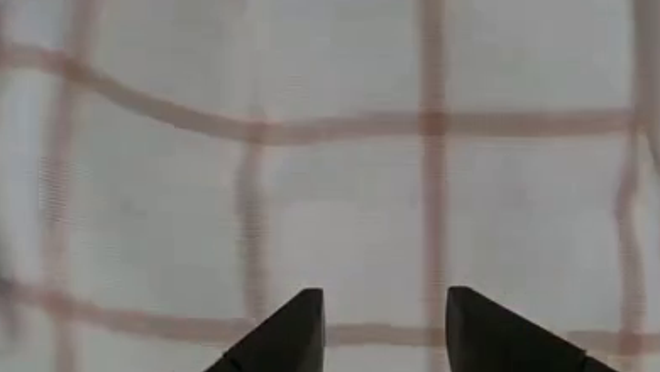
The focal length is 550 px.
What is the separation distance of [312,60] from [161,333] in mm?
99

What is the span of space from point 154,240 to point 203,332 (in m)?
0.032

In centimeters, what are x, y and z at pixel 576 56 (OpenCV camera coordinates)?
(9.2, -4.8, 20.5)

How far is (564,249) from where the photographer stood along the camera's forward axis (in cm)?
19.5

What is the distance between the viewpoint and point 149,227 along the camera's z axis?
0.168 metres

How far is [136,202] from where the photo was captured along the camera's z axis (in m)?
0.168

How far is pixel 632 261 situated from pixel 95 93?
19.4cm

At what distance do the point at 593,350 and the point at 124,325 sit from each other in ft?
0.528

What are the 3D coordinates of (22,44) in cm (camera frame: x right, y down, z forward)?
(-9.1, -4.2, 16.6)

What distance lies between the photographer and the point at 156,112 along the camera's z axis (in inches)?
6.77

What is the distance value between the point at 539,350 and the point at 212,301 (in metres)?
0.115

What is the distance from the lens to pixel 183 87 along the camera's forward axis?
6.87 inches

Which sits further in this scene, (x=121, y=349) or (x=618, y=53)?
(x=618, y=53)

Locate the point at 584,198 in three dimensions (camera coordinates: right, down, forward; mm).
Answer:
(93, 5, 199)

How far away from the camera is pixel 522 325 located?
0.280 feet

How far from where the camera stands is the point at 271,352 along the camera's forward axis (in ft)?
0.241

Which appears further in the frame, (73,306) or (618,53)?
(618,53)

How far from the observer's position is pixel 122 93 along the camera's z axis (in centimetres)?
17.1

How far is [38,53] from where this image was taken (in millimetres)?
167

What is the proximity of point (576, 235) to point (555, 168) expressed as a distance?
0.026m
